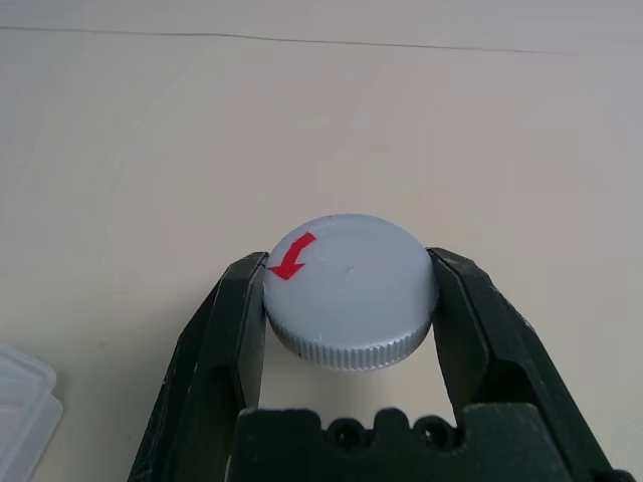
Looking at this photo, would you say point x=42, y=228 is nearer to the camera than the grey cap at pixel x=350, y=286? Return JSON.
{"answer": false}
What's the 3D distance point x=466, y=321 to the grey cap at pixel x=350, y=286 (mm)? Return JSON.
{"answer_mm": 33}
For this image, determine the depth of point x=21, y=399. (in mm) Return JSON.
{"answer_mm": 154}
Tell me how far into the scene point x=201, y=336 sits, measured from the camera. (in mm) Return JSON.
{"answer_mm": 84}
